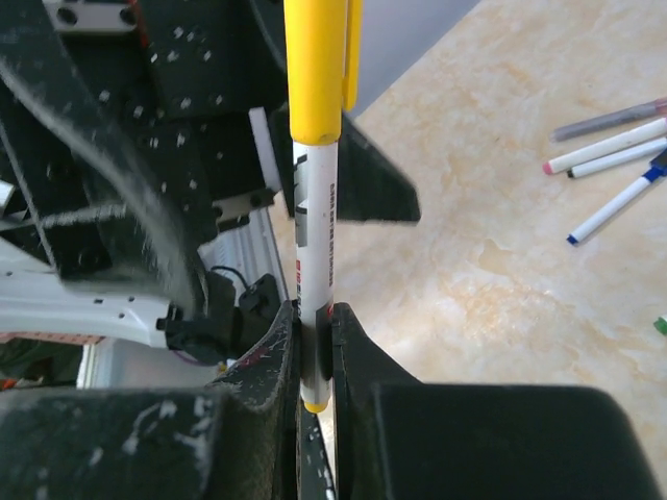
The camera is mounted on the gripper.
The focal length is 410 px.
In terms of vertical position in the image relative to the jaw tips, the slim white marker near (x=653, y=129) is further up.
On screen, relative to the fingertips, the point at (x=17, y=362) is lower.
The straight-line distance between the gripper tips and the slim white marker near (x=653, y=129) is 331 mm.
